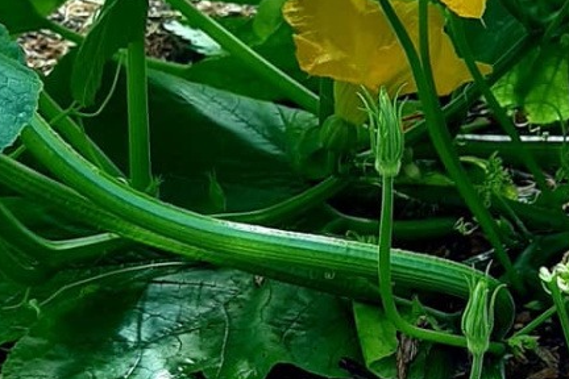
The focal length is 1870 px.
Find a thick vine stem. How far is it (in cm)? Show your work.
Location: (237, 238)
Edge pixels: (28, 148), (462, 298)
Span in pixels = √((462 − 28)² + (298 − 148)²) = 459 px
Actual span ≈ 23.6 cm
Distance = focal length × actual span ÷ span in pixels = 1870 × 23.6 ÷ 459 = 96.1 cm
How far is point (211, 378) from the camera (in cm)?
103.9
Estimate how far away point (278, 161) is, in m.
1.214
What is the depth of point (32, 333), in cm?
104.7
